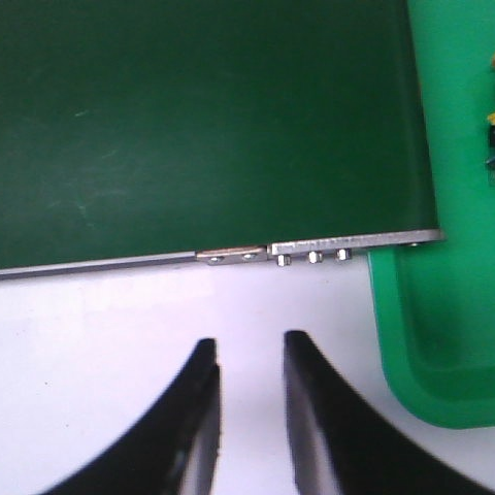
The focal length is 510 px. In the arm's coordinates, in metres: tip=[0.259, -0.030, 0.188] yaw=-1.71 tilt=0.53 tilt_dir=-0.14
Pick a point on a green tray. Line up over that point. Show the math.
Green tray: at (479, 308)
Spot straight below the gripper: (259, 343)
Error right in the picture ≈ 0.125 m
Error up in the picture ≈ 0.016 m
Picture right, in the arm's axes = (cos(yaw), sin(yaw)) = (cos(-1.71), sin(-1.71)) = (-0.139, -0.990)
Picture up, in the arm's axes = (-sin(yaw), cos(yaw)) = (0.990, -0.139)
Move = error right · picture right + error up · picture up = 0.125 · (-0.139, -0.990) + 0.016 · (0.990, -0.139) = (-0.002, -0.126) m
New position = tip + move = (0.259, -0.030) + (-0.002, -0.126) = (0.257, -0.156) m
Length of the move = √((-0.002)² + (-0.126)²) = 0.126 m
Lined up before moving (within 0.02 m)? 0.126 ≥ 0.02, so no
